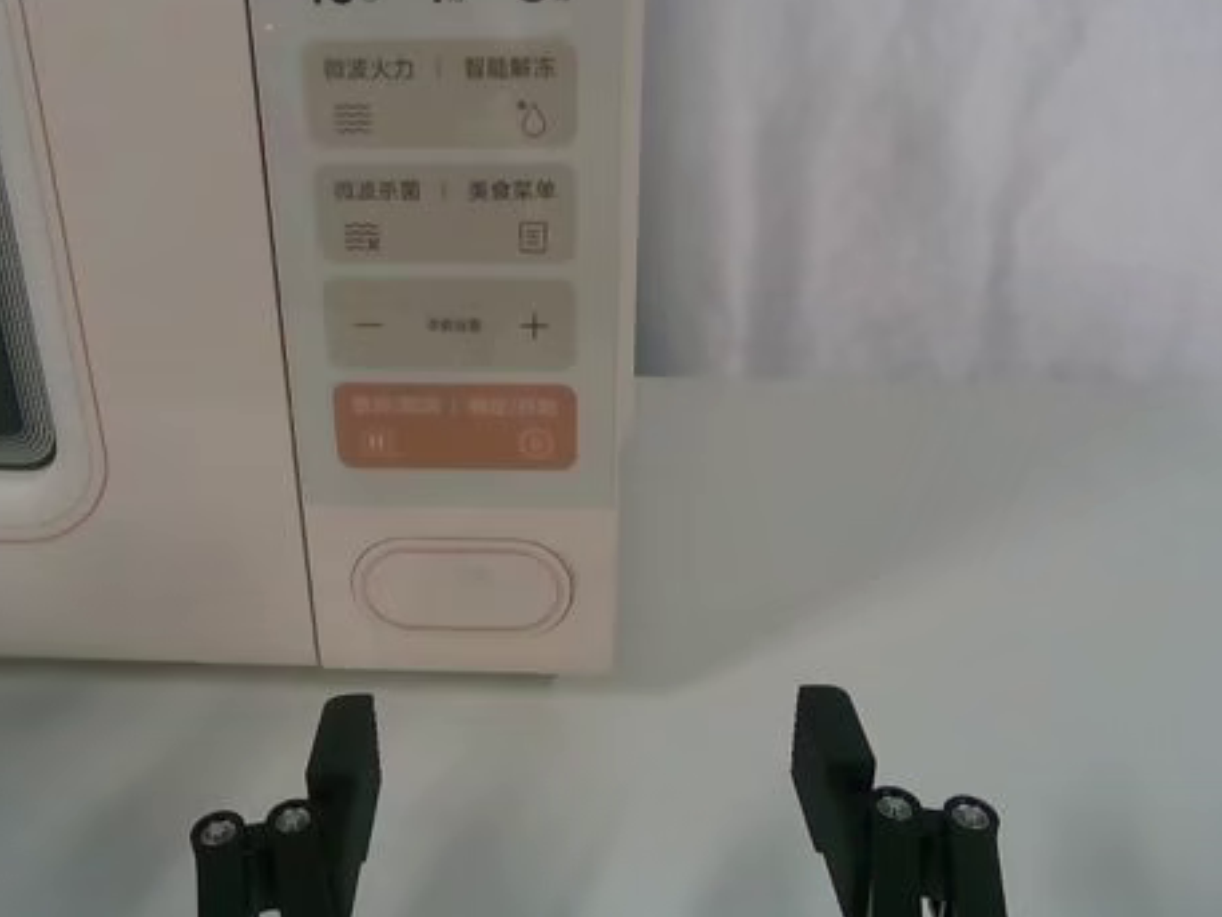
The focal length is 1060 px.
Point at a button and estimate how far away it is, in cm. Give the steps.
Pixel: (461, 586)
Endpoints: (354, 588), (573, 588)
Span in the image = 573 − 354 = 219 px
Physical span ≈ 5.8 cm
Distance = focal length × physical span / span in the image = 1060 × 5.8 / 219 = 28.1 cm
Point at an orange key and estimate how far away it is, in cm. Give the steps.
Pixel: (453, 426)
Endpoints: (335, 426), (576, 426)
Span in the image = 576 − 335 = 241 px
Physical span ≈ 5.9 cm
Distance = focal length × physical span / span in the image = 1060 × 5.9 / 241 = 26.0 cm
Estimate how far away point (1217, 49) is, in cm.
51.1
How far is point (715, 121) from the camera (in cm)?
54.3
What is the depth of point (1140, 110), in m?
0.53
